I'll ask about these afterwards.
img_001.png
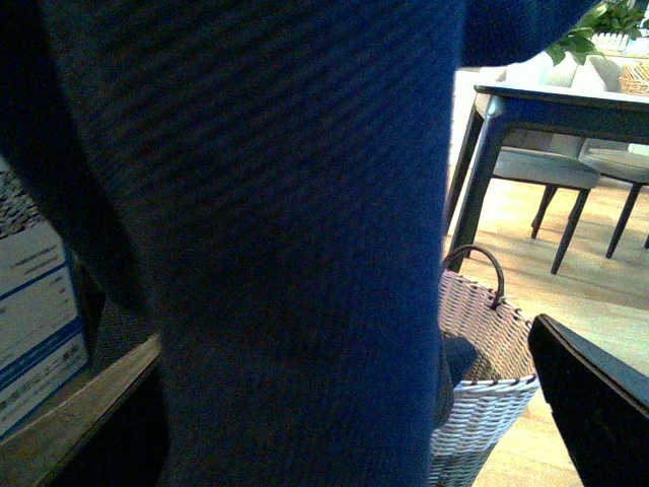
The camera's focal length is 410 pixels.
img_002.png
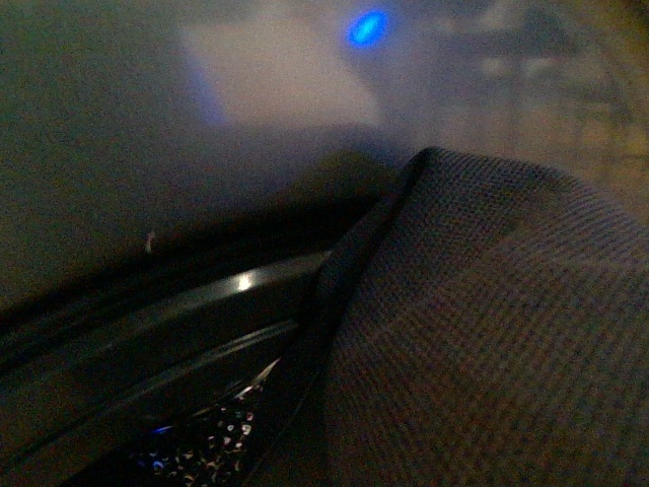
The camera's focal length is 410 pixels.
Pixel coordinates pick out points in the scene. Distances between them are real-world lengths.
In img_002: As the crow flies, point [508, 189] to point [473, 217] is nine millimetres.
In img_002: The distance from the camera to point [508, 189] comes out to seventy-five millimetres.
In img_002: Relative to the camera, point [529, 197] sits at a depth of seventy-two millimetres.
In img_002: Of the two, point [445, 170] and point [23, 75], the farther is point [445, 170].
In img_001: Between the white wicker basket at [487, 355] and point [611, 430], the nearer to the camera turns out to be point [611, 430].
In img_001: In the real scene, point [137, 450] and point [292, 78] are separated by seventy-one millimetres, point to point.
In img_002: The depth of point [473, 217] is seventy-three millimetres.
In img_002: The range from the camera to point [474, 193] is seventy-six millimetres.
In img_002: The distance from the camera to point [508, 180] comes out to seventy-six millimetres.
